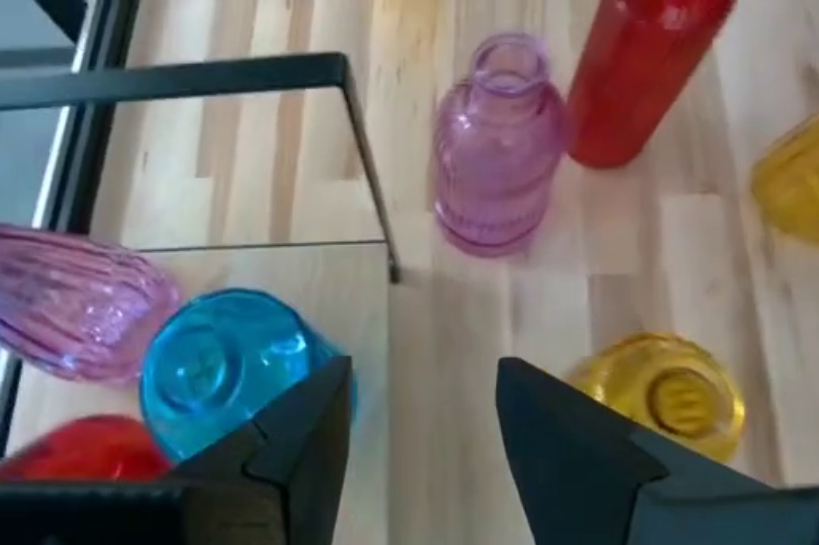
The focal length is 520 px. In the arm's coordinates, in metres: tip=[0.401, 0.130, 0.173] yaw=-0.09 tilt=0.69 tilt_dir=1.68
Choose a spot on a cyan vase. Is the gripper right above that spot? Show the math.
Cyan vase: at (225, 358)
Going straight down, the gripper lands at: (460, 430)
Error right in the image ≈ -0.064 m
Error up in the image ≈ 0.013 m
Image right, in the arm's axes = (cos(yaw), sin(yaw)) = (cos(-0.09), sin(-0.09)) = (0.996, -0.090)
Image up, in the arm's axes = (-sin(yaw), cos(yaw)) = (0.090, 0.996)
Move = error right * image right + error up * image up = -0.064 * (0.996, -0.090) + 0.013 * (0.090, 0.996) = (-0.063, 0.019) m
Goal = tip + move = (0.401, 0.130) + (-0.063, 0.019) = (0.338, 0.149) m
Distance to move = sqrt((-0.063)^2 + 0.019^2) = 0.066 m
Lined up (within 0.02 m)? 0.066 >= 0.02, so no
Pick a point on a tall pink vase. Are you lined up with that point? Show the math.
Tall pink vase: at (24, 286)
Going straight down, the gripper lands at: (460, 430)
Error right in the image ≈ -0.155 m
Error up in the image ≈ 0.045 m
Image right, in the arm's axes = (cos(yaw), sin(yaw)) = (cos(-0.09), sin(-0.09)) = (0.996, -0.090)
Image up, in the arm's axes = (-sin(yaw), cos(yaw)) = (0.090, 0.996)
Move = error right * image right + error up * image up = -0.155 * (0.996, -0.090) + 0.045 * (0.090, 0.996) = (-0.150, 0.059) m
Goal = tip + move = (0.401, 0.130) + (-0.150, 0.059) = (0.251, 0.189) m
Distance to move = sqrt((-0.150)^2 + 0.059^2) = 0.161 m
Lined up (within 0.02 m)? 0.161 >= 0.02, so no
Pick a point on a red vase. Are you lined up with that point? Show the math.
Red vase: at (81, 450)
Going straight down, the gripper lands at: (460, 430)
Error right in the image ≈ -0.146 m
Error up in the image ≈ -0.012 m
Image right, in the arm's axes = (cos(yaw), sin(yaw)) = (cos(-0.09), sin(-0.09)) = (0.996, -0.090)
Image up, in the arm's axes = (-sin(yaw), cos(yaw)) = (0.090, 0.996)
Move = error right * image right + error up * image up = -0.146 * (0.996, -0.090) + (-0.012) * (0.090, 0.996) = (-0.146, 0.001) m
Goal = tip + move = (0.401, 0.130) + (-0.146, 0.001) = (0.255, 0.131) m
Distance to move = sqrt((-0.146)^2 + 0.001^2) = 0.146 m
Lined up (within 0.02 m)? 0.146 >= 0.02, so no
